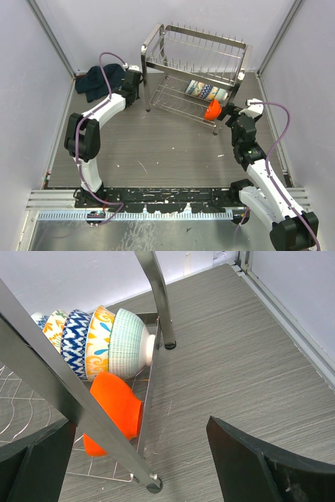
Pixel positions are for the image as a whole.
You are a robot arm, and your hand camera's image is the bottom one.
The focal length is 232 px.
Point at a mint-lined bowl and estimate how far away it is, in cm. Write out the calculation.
Location: (130, 342)
Endpoints: (109, 340), (146, 350)
Apparent span = √((146 - 109)² + (350 - 340)²) = 38 px
Real span ≈ 5.5 cm
Distance from the camera = focal length × real span / apparent span = 232 × 5.5 / 38 = 33.6 cm
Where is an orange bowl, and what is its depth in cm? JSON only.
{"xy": [112, 409], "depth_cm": 26.4}
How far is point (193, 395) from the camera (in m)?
0.386
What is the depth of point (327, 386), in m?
0.340
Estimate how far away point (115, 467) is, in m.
0.355
